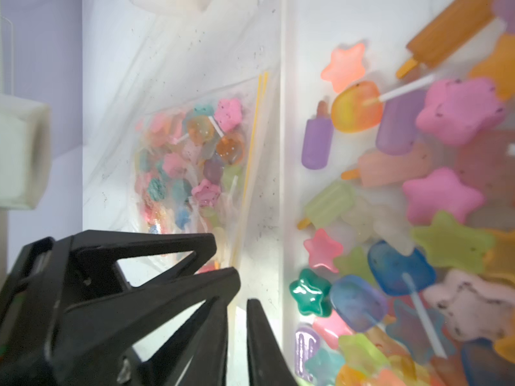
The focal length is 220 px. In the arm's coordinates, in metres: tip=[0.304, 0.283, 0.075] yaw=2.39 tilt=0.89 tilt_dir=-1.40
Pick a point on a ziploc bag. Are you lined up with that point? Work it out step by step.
Ziploc bag: at (198, 146)
Going straight down, the gripper lands at: (290, 281)
Offset right in the image ~ -0.091 m
Offset up in the image ~ 0.087 m
Image right, in the arm's axes = (cos(yaw), sin(yaw)) = (cos(2.39), sin(2.39)) = (-0.731, 0.683)
Image up, in the arm's axes = (-sin(yaw), cos(yaw)) = (-0.683, -0.731)
Move = offset right * image right + offset up * image up = -0.091 * (-0.731, 0.683) + 0.087 * (-0.683, -0.731) = (0.007, -0.126) m
Target = tip + move = (0.304, 0.283) + (0.007, -0.126) = (0.311, 0.157) m
Distance to move = sqrt(0.007**2 + (-0.126)**2) = 0.126 m
Lined up (within 0.02 m)? 0.126 >= 0.02, so no
